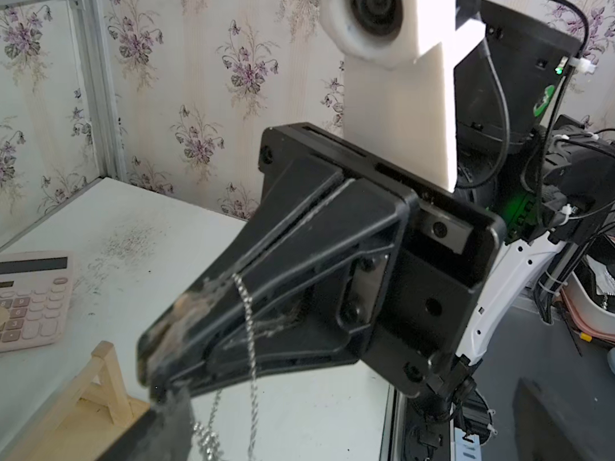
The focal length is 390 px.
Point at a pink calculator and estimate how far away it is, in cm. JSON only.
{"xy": [28, 281], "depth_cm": 60.1}
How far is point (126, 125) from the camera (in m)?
0.868
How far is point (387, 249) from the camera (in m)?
0.128
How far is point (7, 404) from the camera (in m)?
0.494
